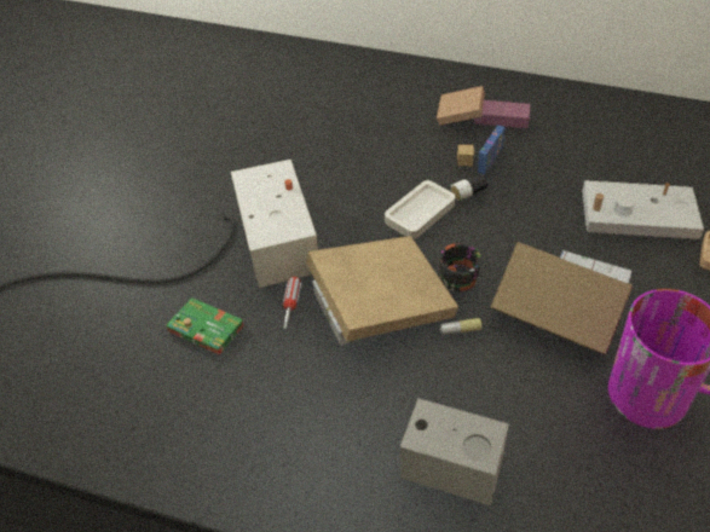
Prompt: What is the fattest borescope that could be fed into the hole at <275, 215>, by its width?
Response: 18 mm.

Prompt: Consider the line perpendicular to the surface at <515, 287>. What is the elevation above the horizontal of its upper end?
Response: 56°.

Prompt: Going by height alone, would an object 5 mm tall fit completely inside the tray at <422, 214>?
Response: Yes.

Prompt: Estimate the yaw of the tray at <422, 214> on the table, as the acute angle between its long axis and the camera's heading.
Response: 47°.

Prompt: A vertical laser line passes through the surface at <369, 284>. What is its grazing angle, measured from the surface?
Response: 76°.

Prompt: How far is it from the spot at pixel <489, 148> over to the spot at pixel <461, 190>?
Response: 91 mm.

